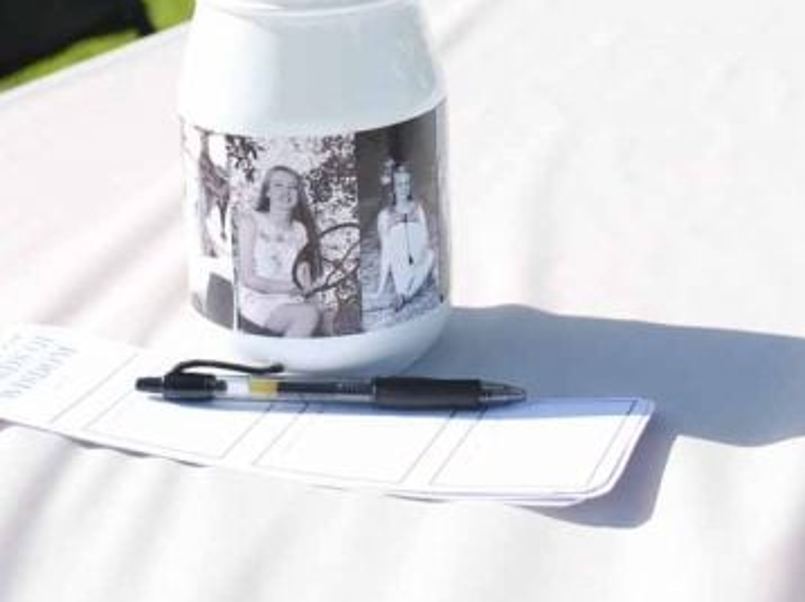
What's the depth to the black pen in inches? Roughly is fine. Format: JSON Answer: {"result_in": 43}
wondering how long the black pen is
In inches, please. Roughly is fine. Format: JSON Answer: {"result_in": 6}
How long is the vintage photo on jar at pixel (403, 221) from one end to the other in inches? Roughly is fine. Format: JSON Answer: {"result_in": 3}
